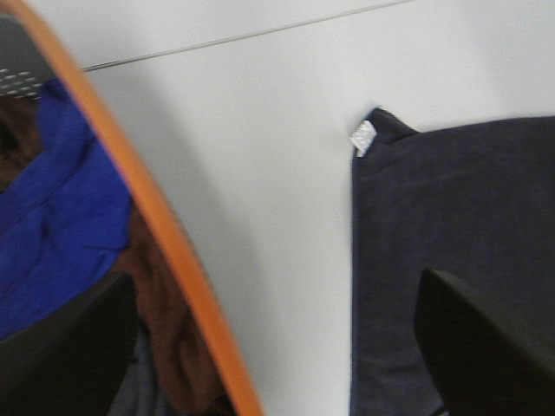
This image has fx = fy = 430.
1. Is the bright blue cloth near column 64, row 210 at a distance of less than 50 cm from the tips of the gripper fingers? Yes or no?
Yes.
